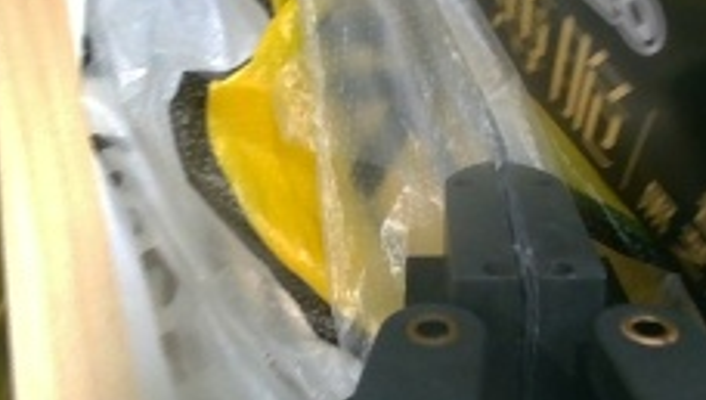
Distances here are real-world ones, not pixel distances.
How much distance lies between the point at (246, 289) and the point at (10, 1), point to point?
Approx. 12.9 centimetres.

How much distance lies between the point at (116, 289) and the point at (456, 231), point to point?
Approx. 8.0 centimetres.

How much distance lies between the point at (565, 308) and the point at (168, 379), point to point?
Approx. 6.6 centimetres.

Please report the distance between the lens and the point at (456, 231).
Approx. 9.0 centimetres.

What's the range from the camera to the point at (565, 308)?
Approx. 7.8 centimetres.

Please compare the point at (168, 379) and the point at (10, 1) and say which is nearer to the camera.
The point at (168, 379).

